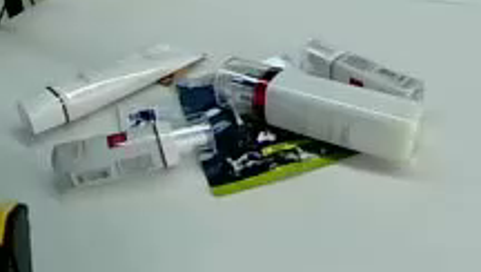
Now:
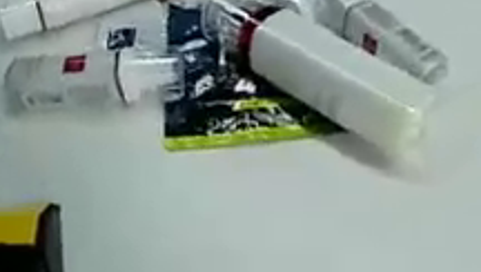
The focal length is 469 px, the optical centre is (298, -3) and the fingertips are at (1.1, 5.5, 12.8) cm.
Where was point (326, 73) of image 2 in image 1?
[335, 109]
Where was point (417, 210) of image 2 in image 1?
[432, 203]
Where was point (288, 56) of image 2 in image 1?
[298, 105]
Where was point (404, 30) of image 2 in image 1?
[381, 69]
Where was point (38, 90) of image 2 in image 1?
[86, 168]
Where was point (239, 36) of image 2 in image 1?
[252, 98]
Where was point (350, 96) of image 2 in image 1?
[359, 124]
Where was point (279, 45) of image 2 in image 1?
[289, 97]
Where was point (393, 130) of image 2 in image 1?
[399, 142]
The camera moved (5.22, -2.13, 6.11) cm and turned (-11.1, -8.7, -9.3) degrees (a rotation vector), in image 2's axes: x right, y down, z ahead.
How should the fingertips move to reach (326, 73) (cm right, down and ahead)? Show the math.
In image 1: (335, 109)
Lens distortion: small
Corrected for the turn = (335, 109) rotated by (11.1, 8.7, 9.3) degrees = (395, 28)
Shift in x = 395 - 326 = 69 px
Pixels from centre = 395 - 298 = 97 px
Depth = (focal length * move right - pixels from centre * move ahead) / shift = (469 * 5.22 - 97 * 6.11) / 69 = (2448.18 - 592.67) / 69 = 1855.51 / 69 = 26.9 cm
Right of the camera = (x - centre x) * depth / focal length = (326 - 298) * 26.9 / 469 = 1.6 cm
Down from the camera = (y - centre y) * depth / focal length = (73 - (-3)) * 26.9 / 469 = 4.4 cm
Offset = (right, down, depth) - fingertips = (1.6, 4.4, 26.9) - (1.1, 5.5, 12.8) = (0.5, -1.1, 14.1) cm
Would the fingertips close on that exact spot? no
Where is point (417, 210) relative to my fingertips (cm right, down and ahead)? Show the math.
In image 1: (432, 203)
Lens distortion: large, but it has little effect on this depth
Corrected for the turn = (432, 203) rotated by (11.1, 8.7, 9.3) degrees = (473, 133)
Shift in y = 133 - 210 = -77 px
Pixels from centre = 133 - (-3) = 136 px
Depth = (focal length * move down - pixels from centre * move ahead) / shift = (469 * (-2.13) - 136 * 6.11) / (-77) = (-998.97 - 830.96) / (-77) = -1829.93 / (-77) = 23.8 cm
Right of the camera ~ 6.7 cm
Down from the camera ~ 12.0 cm
Offset = (right, down, depth) - fingertips = (6.7, 12.0, 23.8) - (1.1, 5.5, 12.8) = (5.6, 6.5, 11.0) cm
Would the fingertips close on that exact spot? no
